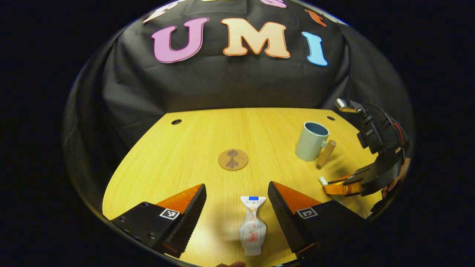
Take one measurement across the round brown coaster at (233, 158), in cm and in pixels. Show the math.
Real span ~ 8.4 cm
Edges: (218, 159), (248, 159)
Span in the image = 248 - 218 = 30 px
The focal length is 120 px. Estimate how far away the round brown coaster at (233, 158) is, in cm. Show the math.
Distance = focal length * real span / span in the image = 120 * 8.4 / 30 = 33.6 cm
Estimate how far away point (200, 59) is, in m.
0.429
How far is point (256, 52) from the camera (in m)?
0.433
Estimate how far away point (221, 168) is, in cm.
30.2
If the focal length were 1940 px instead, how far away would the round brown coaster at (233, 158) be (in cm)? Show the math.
Distance = focal length * real span / span in the image = 1940 * 8.4 / 30 = 543.2 cm
